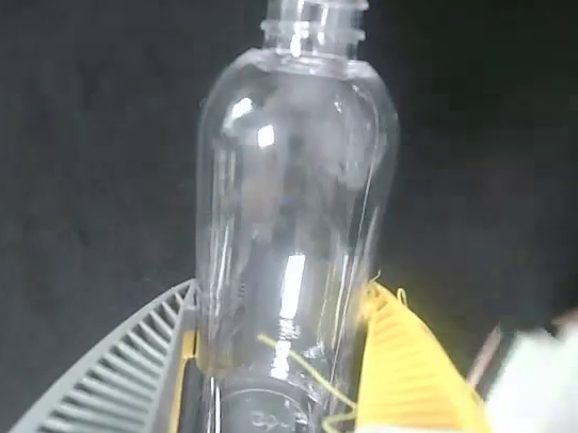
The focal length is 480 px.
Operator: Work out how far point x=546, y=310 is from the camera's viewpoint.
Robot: About 198 millimetres
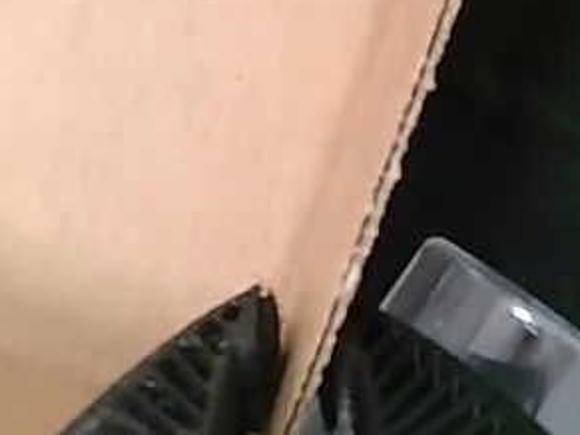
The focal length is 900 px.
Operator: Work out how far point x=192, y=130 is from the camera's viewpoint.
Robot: About 148 millimetres
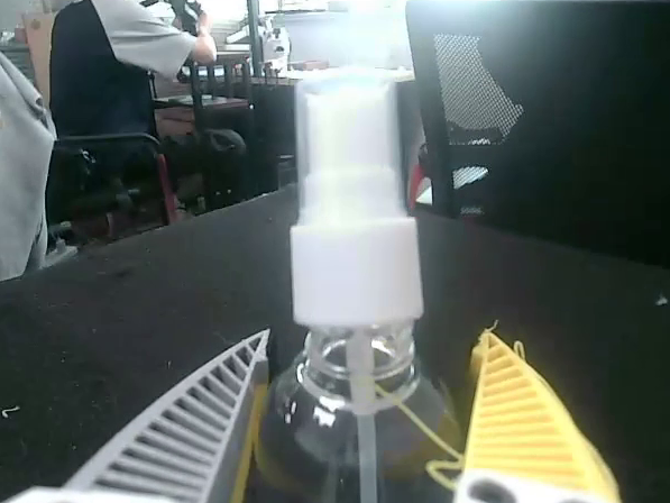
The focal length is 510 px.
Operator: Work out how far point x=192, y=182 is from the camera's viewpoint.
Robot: About 1744 millimetres
